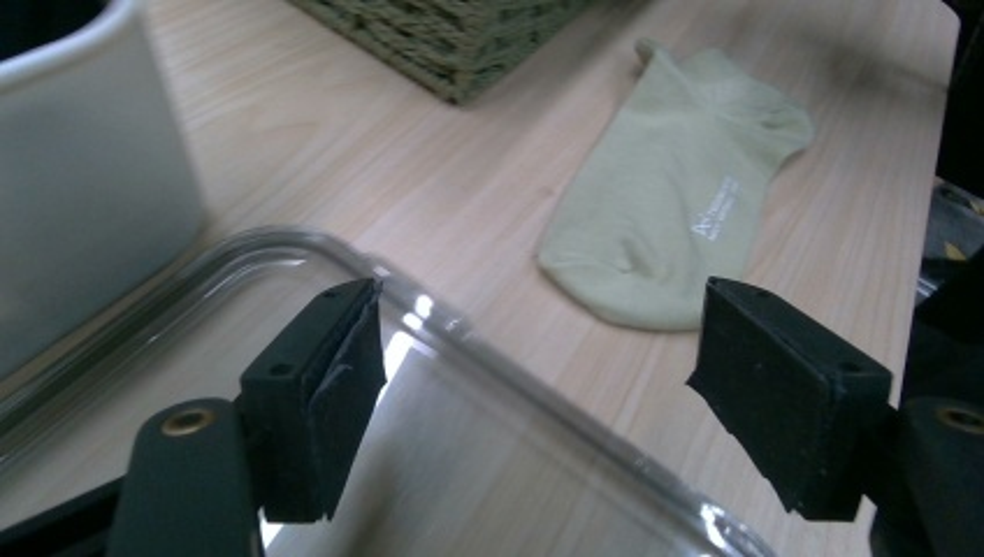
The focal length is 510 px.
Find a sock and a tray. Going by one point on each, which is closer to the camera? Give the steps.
Sock: pixel (667, 207), depth ≈ 20.7 cm
Tray: pixel (521, 384), depth ≈ 15.4 cm
Depths: 15.4 < 20.7
Closer: tray
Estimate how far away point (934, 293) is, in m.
0.412
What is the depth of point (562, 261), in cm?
18.1
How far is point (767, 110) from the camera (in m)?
0.255
